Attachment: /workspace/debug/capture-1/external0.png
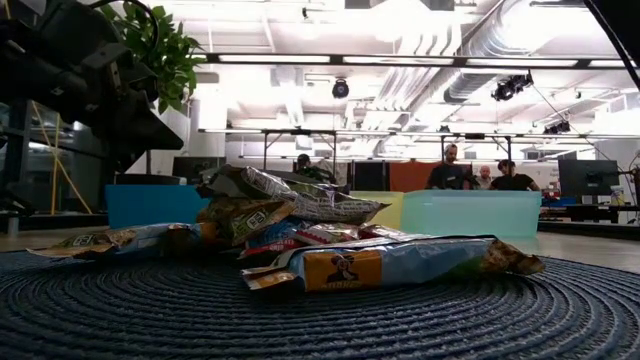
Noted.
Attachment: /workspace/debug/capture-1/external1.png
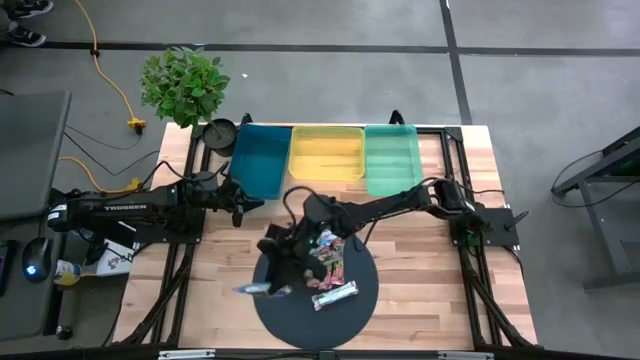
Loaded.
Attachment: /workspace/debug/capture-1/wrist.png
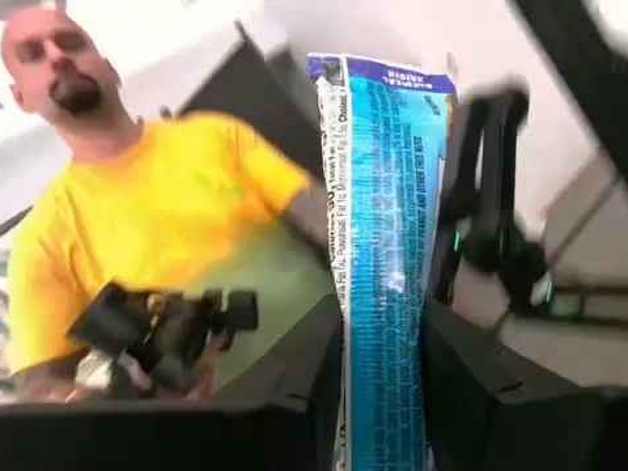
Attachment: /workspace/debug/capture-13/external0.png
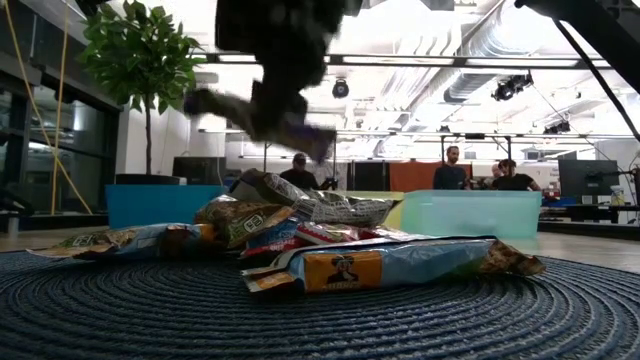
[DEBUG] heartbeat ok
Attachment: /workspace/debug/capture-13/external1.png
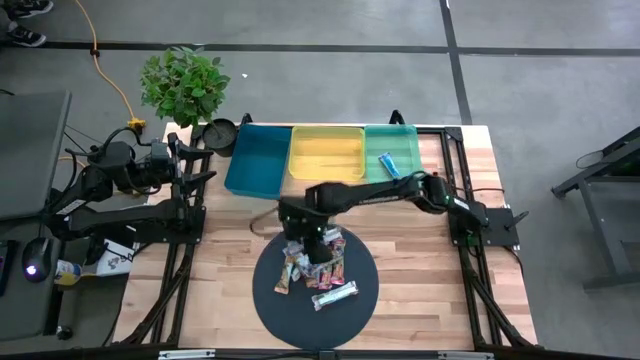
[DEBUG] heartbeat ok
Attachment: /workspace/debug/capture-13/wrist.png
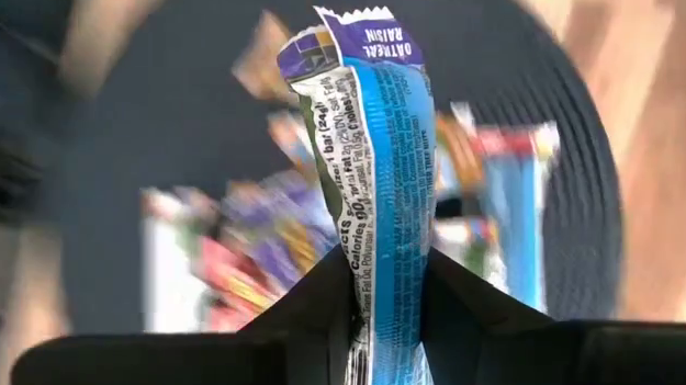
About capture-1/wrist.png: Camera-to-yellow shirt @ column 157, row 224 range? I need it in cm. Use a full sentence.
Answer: The yellow shirt @ column 157, row 224 sits 69.3 cm from the camera.
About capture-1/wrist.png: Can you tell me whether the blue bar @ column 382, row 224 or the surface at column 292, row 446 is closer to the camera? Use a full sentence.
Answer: Comparing the blue bar @ column 382, row 224 with the surface at column 292, row 446, the nearer to the camera is the surface at column 292, row 446.
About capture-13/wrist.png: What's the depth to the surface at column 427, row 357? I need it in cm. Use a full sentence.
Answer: The surface at column 427, row 357 appears at a camera distance of 8.7 cm.
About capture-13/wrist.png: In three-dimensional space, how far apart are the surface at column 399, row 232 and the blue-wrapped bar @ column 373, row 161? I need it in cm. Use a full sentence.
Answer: The distance separating the surface at column 399, row 232 and the blue-wrapped bar @ column 373, row 161 is roughly 1.7 cm.
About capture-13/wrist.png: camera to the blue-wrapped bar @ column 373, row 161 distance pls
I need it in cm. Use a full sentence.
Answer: The distance between the lens and the blue-wrapped bar @ column 373, row 161 is 7.7 cm.
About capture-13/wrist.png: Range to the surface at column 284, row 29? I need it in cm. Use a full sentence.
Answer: From where the picture was taken, the surface at column 284, row 29 is about 22.2 cm away.
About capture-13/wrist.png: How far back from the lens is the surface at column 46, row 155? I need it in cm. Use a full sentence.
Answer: The distance from the camera to the surface at column 46, row 155 is 27.1 cm.
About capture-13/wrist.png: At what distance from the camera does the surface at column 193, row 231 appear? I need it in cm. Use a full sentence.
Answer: The distance between the lens and the surface at column 193, row 231 is 23.4 cm.
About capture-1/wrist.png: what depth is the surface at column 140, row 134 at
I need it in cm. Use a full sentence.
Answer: The camera depth at the surface at column 140, row 134 is 73.3 cm.
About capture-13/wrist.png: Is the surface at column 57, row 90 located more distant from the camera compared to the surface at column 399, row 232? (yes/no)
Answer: yes
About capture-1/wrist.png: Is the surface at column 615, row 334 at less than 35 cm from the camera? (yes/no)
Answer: no
